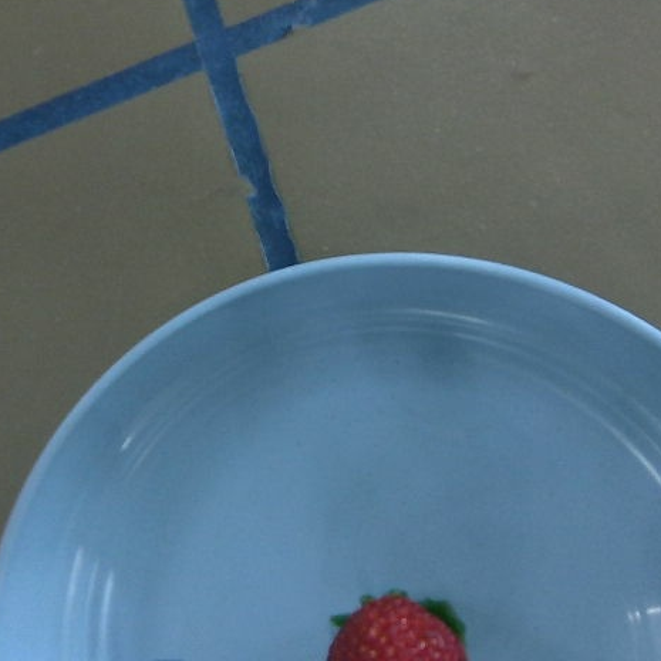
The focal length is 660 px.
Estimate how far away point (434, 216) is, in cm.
17.9
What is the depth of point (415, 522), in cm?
16.7
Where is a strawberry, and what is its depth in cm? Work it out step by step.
Position in the image: (393, 629)
Edge pixels: (340, 626), (462, 626)
Size in the image = 462 − 340 = 122 px
True size ≈ 3.0 cm
Depth = focal length × true size / size in the image = 660 × 3.0 / 122 = 16.2 cm
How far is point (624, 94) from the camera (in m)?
0.174
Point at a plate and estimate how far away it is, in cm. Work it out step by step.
Position in the image: (465, 432)
Edge pixels: (381, 255), (381, 592)
Size in the image = 592 − 255 = 337 px
True size ≈ 8.5 cm
Depth = focal length × true size / size in the image = 660 × 8.5 / 337 = 16.6 cm
